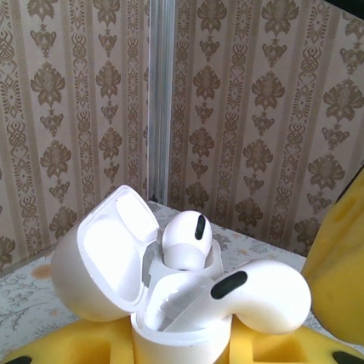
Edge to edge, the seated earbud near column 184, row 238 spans 15 millimetres.
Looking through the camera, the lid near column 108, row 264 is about 74 millimetres away.
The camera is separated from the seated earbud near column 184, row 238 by 95 millimetres.
